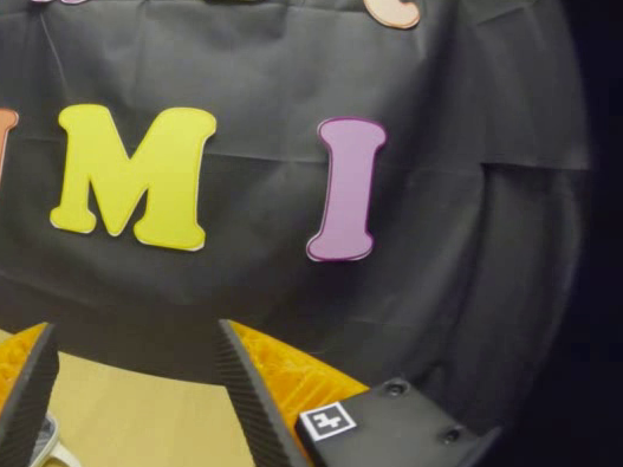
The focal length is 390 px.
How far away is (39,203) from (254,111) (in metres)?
0.530

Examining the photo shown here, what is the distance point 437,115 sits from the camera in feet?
2.651

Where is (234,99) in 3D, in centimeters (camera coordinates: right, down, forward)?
(-13.8, -30.0, 72.4)

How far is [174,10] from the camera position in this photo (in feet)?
2.249

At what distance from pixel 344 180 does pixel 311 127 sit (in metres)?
0.133

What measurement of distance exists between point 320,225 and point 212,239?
0.219 meters

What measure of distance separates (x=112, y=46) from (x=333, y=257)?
0.696m

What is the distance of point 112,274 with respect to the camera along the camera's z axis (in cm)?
73.9

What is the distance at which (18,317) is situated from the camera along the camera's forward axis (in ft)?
2.394

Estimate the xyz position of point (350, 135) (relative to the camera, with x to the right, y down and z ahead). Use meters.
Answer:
(0.088, -0.214, 0.765)

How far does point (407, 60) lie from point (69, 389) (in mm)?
1064

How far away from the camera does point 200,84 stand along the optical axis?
2.333 ft

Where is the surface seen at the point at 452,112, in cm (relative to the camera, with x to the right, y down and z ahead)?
(34.7, -27.9, 81.4)

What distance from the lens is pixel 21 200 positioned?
27.32 inches

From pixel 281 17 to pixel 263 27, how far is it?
5.3 cm

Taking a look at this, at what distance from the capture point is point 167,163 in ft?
2.369

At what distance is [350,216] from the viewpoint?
0.787 meters

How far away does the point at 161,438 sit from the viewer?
1.964ft
